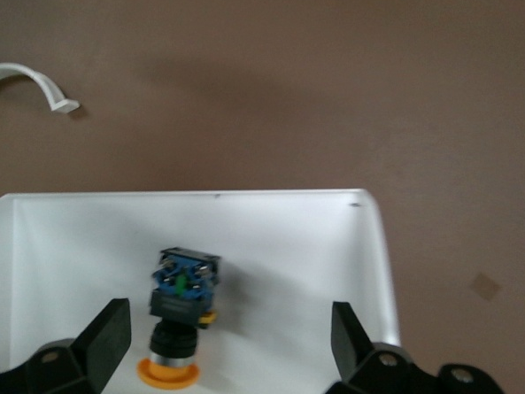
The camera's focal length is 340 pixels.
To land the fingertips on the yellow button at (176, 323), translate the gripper 3.9cm left, 3.5cm down and 4.8cm forward.
